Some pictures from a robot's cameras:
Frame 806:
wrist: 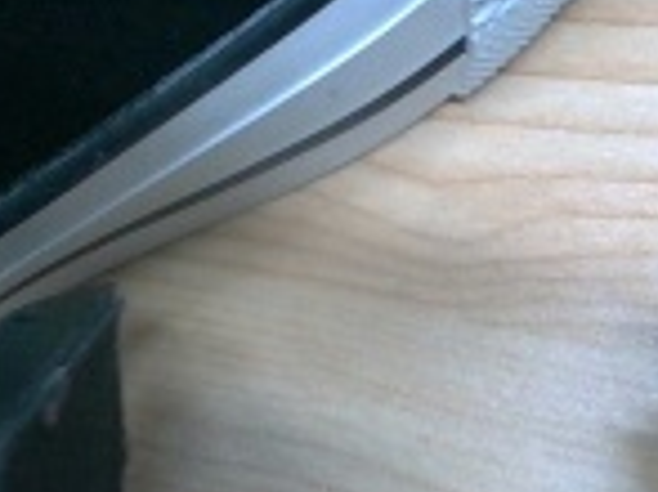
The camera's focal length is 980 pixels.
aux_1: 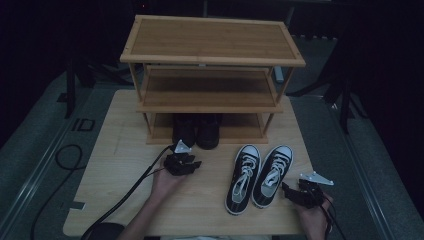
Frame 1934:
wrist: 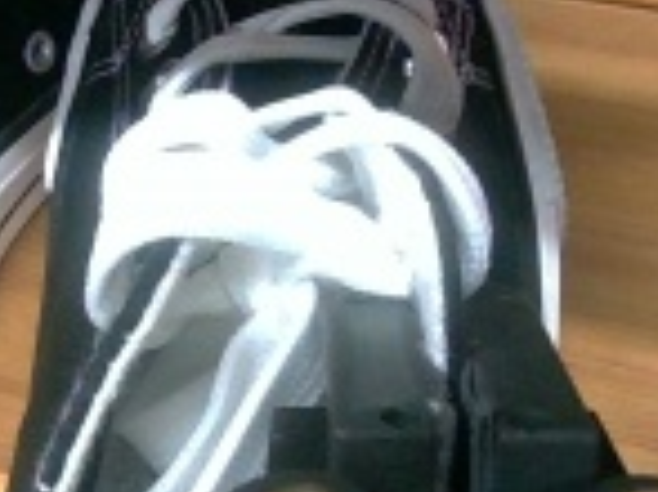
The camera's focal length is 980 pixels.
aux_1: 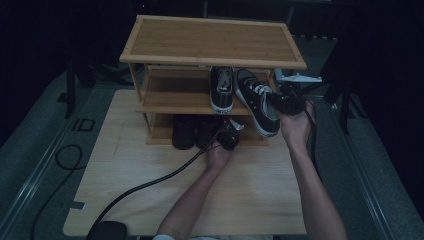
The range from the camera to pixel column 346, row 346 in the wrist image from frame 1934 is 3.6 inches.
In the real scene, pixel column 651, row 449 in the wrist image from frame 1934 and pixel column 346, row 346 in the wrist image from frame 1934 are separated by 4.2 inches, point to point.
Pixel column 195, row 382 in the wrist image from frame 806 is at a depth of 4.4 inches.
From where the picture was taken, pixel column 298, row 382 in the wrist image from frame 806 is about 4.4 inches away.
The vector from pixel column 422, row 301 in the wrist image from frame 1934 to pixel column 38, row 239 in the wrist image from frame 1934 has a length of 5.7 inches.
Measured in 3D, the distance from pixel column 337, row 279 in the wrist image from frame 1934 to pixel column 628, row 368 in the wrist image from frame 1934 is 4.3 inches.
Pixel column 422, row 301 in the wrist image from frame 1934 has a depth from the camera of 3.9 inches.
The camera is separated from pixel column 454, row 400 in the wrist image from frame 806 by 4.4 inches.
